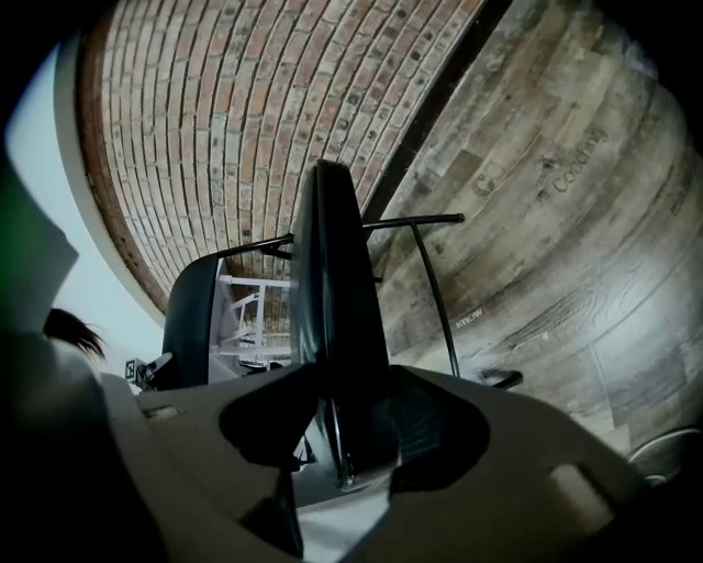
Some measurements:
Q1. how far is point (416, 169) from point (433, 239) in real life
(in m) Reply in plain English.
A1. In the real scene, point (433, 239) and point (416, 169) are separated by 0.314 meters, point to point.

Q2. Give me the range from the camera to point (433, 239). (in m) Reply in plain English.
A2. Measured from the camera, point (433, 239) is 0.501 meters away.

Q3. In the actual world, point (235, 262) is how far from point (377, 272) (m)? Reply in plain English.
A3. Taking depth into account, point (235, 262) and point (377, 272) are 0.765 meters apart.

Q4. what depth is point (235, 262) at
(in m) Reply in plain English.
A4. From where the picture was taken, point (235, 262) is about 0.797 meters away.

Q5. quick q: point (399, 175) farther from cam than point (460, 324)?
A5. yep

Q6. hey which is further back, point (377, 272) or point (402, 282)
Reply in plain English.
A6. Comparing point (402, 282) and point (377, 272), the more distant object is point (377, 272).

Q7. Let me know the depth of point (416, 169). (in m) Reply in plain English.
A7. In camera coordinates, point (416, 169) has a depth of 0.562 meters.

